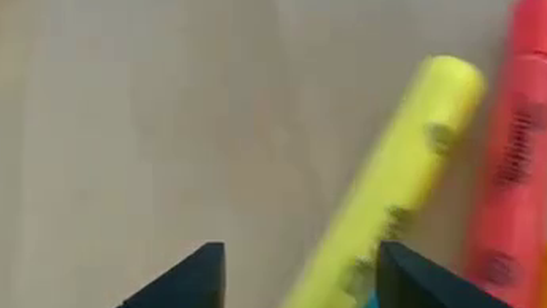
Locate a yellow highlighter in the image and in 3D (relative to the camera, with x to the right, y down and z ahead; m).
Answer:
[382, 227], at (0.027, 0.019, 0.130)

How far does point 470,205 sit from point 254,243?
0.061 m

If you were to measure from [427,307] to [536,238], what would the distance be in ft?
0.197

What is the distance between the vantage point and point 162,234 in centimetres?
14.8

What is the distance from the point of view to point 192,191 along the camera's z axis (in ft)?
0.507

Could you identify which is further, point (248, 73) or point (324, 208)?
point (248, 73)

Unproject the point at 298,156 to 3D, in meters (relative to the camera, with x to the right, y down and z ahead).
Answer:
(0.008, 0.001, 0.157)

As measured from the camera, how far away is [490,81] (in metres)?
0.164

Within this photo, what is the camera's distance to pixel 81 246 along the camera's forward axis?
14.9cm

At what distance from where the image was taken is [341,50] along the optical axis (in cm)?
17.7

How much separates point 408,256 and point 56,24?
164mm

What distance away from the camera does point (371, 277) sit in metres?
0.125

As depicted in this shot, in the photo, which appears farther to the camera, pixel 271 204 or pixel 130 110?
pixel 130 110

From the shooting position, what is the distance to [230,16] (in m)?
0.190

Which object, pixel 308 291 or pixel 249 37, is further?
pixel 249 37

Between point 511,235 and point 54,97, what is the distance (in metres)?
0.150

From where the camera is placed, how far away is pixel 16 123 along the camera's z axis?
17.5 centimetres

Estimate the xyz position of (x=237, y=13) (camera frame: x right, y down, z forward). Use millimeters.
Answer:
(-14, -51, 190)
